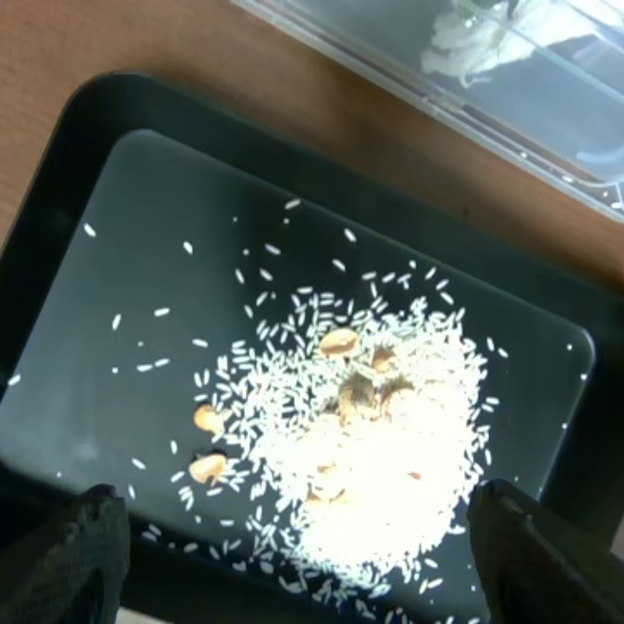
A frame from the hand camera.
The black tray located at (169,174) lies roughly 183 mm from the fingertips.
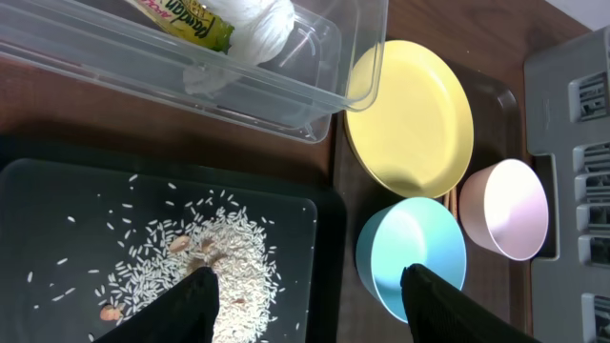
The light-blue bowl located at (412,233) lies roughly 268 mm from the fingertips.
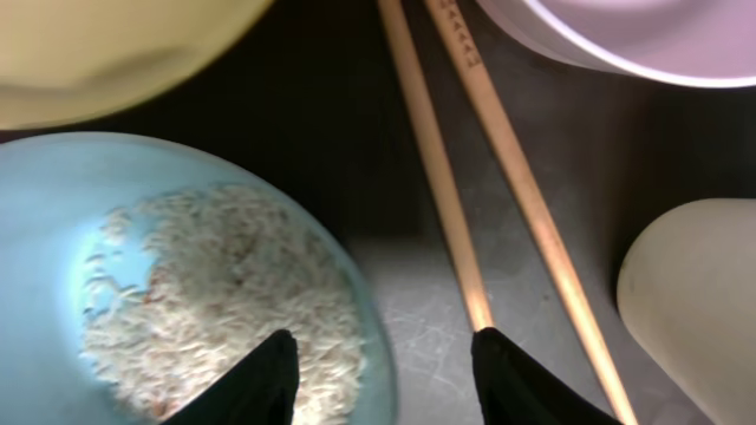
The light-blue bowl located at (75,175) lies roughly 98 mm from the fingertips.
